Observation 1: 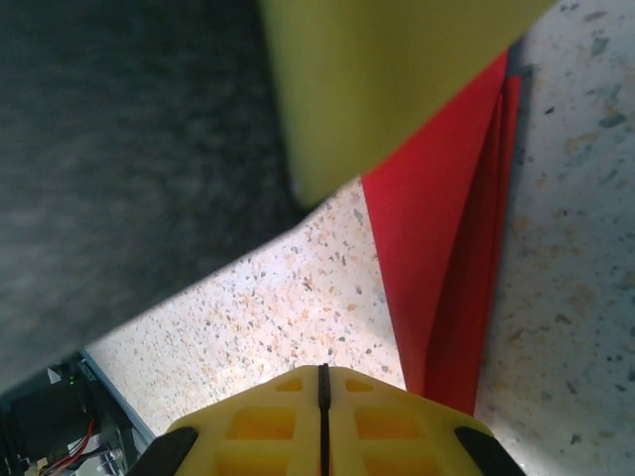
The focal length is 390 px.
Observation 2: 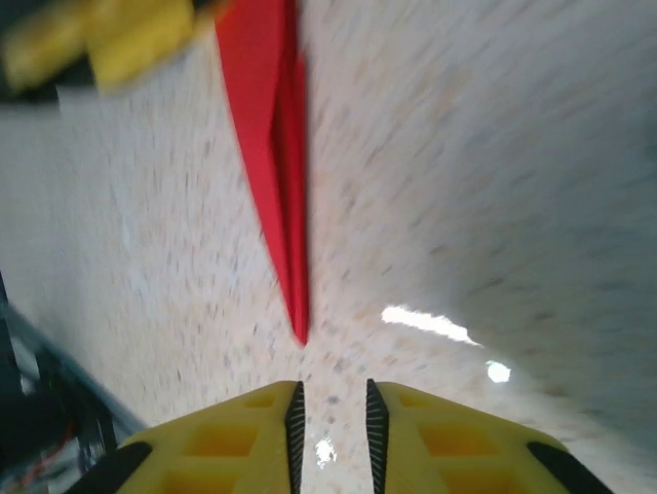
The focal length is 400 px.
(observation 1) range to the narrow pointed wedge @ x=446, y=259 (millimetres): 87
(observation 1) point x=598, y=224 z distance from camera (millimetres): 66
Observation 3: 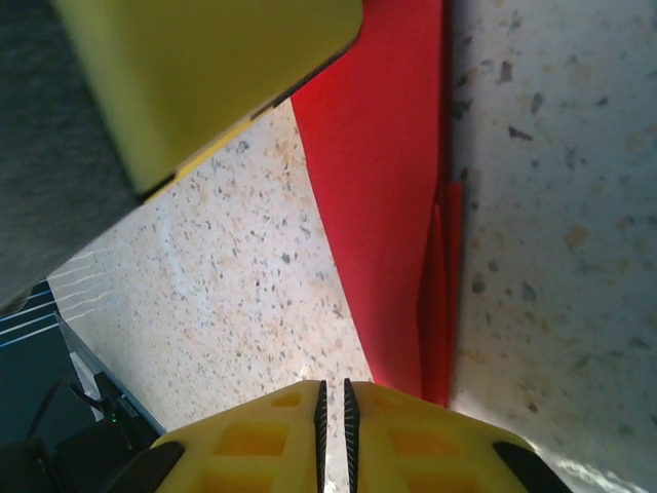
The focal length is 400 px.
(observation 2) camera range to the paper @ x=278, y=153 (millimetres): 132
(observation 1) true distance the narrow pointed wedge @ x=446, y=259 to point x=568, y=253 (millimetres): 24
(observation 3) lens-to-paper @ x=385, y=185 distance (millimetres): 80
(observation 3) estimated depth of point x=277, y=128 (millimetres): 109
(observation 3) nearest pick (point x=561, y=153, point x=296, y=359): point x=561, y=153
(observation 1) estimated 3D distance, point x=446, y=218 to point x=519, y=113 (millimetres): 25
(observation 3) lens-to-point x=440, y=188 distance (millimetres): 75
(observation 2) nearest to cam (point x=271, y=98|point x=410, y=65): point x=410, y=65
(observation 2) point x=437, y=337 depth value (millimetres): 111
